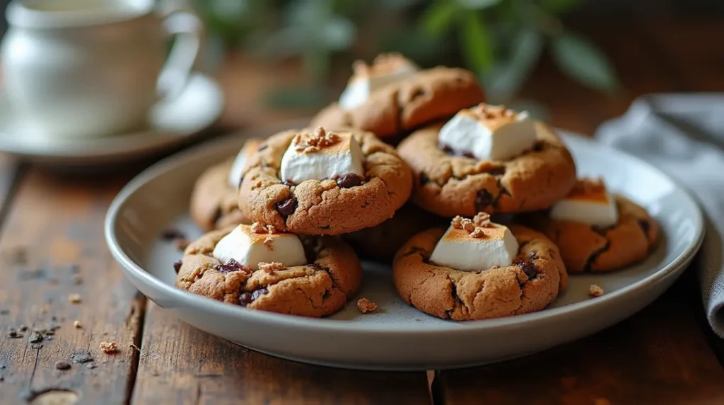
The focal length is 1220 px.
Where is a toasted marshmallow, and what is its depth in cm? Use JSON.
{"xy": [488, 132], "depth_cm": 52.3}
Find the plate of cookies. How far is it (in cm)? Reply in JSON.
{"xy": [404, 227], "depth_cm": 53.7}
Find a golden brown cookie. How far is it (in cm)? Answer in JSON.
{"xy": [271, 283], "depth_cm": 47.5}
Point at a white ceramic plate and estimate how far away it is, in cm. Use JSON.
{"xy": [392, 314], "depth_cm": 49.1}
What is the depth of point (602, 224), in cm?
53.7
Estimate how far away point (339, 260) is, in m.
0.498
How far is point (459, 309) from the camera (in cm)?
47.3
